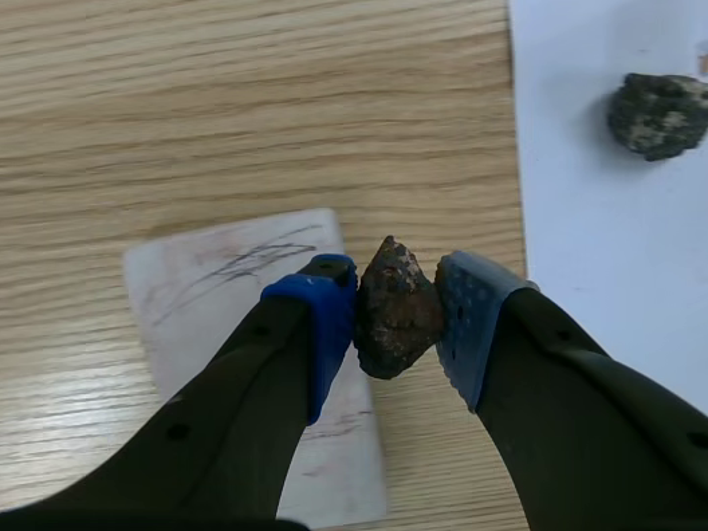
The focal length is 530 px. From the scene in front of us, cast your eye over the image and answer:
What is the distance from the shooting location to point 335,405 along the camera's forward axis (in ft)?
0.51

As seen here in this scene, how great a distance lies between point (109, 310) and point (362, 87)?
103mm

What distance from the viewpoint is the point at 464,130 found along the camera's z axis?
0.485ft

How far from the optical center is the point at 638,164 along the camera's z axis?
148 mm

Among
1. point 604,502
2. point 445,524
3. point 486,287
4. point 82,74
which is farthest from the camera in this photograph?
point 445,524

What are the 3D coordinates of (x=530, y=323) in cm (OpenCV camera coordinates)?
(3.6, 1.2, 10.7)

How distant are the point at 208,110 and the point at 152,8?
0.03 m

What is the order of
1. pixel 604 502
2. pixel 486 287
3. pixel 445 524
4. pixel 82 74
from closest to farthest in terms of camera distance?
pixel 604 502, pixel 486 287, pixel 82 74, pixel 445 524

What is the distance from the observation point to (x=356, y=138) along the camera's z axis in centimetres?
14.9

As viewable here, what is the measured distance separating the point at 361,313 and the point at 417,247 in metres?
0.03

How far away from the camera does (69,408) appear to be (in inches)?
6.83

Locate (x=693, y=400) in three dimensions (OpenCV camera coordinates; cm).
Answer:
(10.7, 4.3, 16.5)

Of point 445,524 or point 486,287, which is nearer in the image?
point 486,287

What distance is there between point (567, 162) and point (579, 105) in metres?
0.02

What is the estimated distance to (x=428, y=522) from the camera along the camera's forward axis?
0.593ft

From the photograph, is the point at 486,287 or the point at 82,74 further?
the point at 82,74

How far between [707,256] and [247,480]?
0.14m

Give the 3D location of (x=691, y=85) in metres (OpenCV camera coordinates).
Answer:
(0.081, -0.043, 0.127)

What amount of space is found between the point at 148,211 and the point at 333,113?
6.2 centimetres

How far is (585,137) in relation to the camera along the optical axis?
14.7cm

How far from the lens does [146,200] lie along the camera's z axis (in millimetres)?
156

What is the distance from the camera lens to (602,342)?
0.16 m

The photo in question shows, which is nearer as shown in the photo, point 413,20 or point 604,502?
point 604,502
